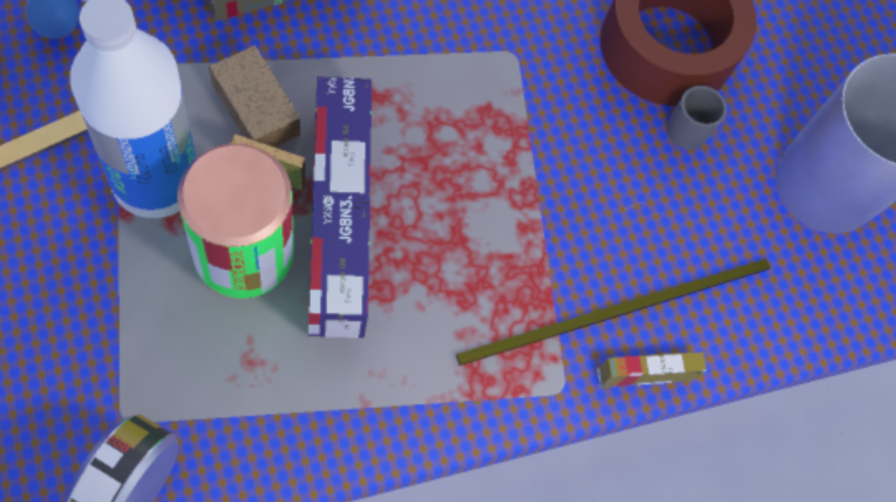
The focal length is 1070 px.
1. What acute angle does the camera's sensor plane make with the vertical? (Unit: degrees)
67
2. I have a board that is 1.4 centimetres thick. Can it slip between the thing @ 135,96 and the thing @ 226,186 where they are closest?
yep
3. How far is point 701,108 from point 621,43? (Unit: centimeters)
8.3
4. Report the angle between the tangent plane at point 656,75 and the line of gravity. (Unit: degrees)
1
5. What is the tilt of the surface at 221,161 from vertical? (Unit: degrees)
90
